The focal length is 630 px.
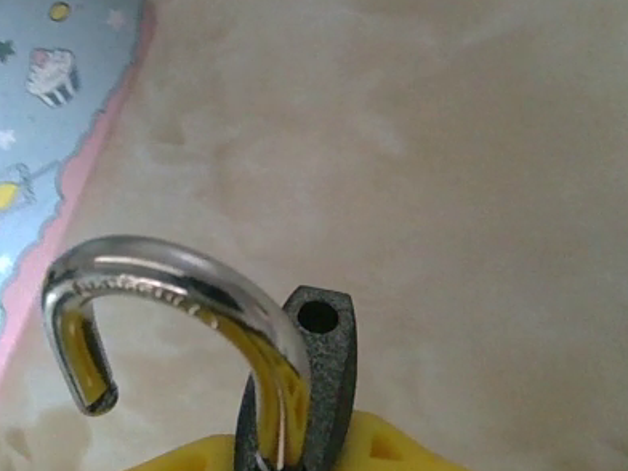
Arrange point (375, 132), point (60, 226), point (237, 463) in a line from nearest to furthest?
point (237, 463)
point (375, 132)
point (60, 226)

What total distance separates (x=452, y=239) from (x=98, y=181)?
11.8 cm

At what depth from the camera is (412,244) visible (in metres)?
0.15

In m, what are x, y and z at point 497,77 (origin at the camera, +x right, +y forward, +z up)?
(0.042, 0.150, 0.037)

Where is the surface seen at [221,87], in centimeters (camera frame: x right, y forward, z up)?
(-2.8, 18.6, 4.4)

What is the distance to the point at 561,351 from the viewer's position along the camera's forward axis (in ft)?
0.45

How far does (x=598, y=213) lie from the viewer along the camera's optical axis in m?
0.14

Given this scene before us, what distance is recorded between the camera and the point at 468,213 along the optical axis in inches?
5.88

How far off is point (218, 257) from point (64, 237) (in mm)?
63

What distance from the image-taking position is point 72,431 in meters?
0.20

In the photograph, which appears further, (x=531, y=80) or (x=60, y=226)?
(x=60, y=226)

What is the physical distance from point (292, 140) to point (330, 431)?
0.347ft

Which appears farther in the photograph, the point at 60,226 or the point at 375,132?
the point at 60,226

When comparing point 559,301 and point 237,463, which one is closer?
point 237,463

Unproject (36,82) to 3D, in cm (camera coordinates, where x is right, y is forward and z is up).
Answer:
(-7.9, 17.2, 4.4)

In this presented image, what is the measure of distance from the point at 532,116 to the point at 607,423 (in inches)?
2.63

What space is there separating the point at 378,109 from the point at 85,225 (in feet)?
0.34

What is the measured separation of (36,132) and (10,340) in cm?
7.5

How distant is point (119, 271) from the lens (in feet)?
0.20

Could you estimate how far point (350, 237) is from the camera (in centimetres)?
16.1

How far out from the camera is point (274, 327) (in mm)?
66

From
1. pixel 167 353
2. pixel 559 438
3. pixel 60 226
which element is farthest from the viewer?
pixel 60 226

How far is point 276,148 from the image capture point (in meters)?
0.17
